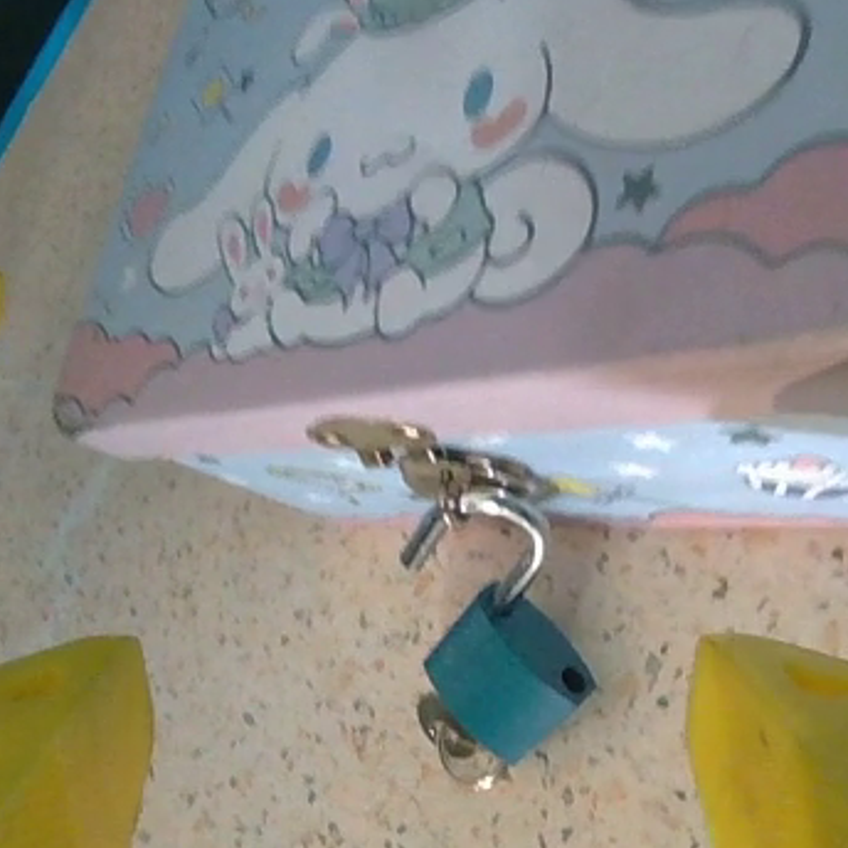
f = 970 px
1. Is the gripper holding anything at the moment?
No, its yellow fingers are apart and nothing is held between them.
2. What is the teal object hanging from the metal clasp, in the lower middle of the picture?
It is a padlock with its shackle open.
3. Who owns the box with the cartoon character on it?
Can't tell from the photo.
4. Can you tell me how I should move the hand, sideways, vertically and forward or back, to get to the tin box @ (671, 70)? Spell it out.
Right: three centimetres; up: five centimetres; forward: five centimetres
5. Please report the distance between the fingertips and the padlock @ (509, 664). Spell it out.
Seven centimetres
